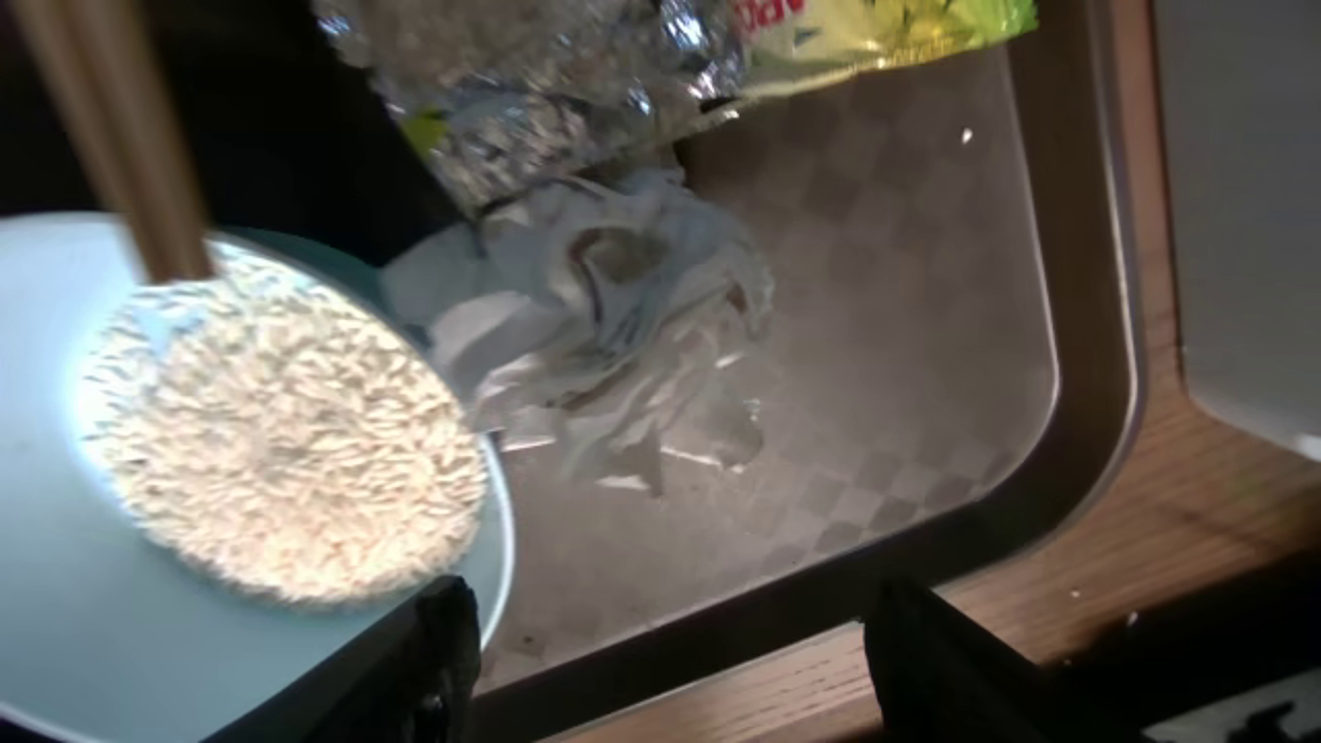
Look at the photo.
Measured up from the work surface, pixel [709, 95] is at 18 millimetres.
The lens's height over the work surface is 158 millimetres.
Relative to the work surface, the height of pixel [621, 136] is 21 millimetres.
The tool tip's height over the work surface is 84 millimetres.
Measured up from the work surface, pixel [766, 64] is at 17 millimetres.
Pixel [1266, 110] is 24 millimetres above the work surface.
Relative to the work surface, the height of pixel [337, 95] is 0 millimetres.
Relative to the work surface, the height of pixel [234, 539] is 15 millimetres.
